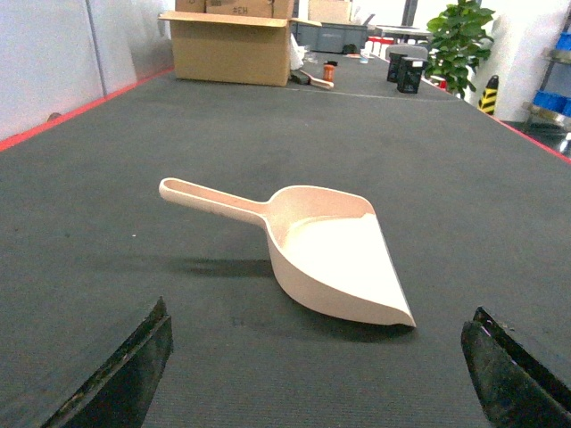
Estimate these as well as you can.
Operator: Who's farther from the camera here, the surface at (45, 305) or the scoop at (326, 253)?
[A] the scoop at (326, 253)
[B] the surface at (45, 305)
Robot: A
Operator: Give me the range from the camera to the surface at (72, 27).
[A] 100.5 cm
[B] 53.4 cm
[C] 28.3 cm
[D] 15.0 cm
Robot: A
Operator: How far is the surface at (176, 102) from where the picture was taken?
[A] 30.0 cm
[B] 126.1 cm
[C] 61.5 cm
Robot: B
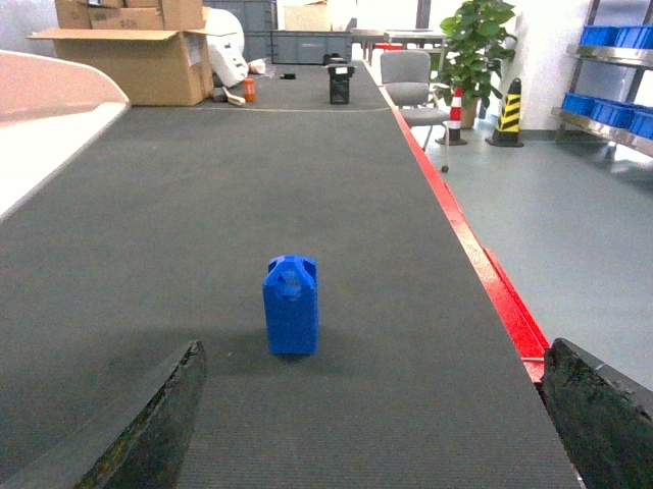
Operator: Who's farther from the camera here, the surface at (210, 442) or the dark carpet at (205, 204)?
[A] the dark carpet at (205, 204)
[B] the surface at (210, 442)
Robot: A
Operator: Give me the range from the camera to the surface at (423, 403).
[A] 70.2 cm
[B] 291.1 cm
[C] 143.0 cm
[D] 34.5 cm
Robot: D
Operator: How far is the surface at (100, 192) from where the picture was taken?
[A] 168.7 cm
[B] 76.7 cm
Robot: B
